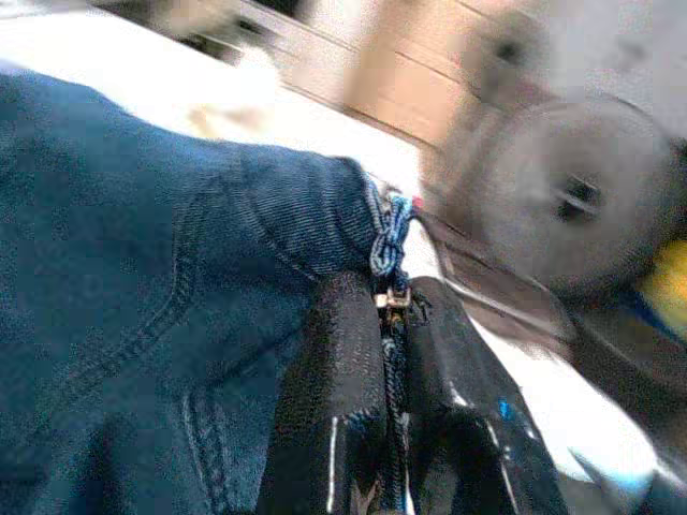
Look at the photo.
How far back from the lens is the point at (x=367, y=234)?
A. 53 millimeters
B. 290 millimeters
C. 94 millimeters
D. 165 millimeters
C
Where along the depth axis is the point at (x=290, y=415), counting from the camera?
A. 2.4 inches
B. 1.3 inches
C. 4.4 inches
A
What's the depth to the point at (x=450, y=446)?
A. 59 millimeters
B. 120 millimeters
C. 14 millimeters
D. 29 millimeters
A
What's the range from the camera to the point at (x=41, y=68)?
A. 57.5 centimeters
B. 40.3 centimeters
A
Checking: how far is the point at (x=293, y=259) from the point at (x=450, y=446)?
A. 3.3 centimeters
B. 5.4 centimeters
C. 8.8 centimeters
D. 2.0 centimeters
B
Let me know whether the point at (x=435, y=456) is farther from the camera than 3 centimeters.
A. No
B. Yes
B
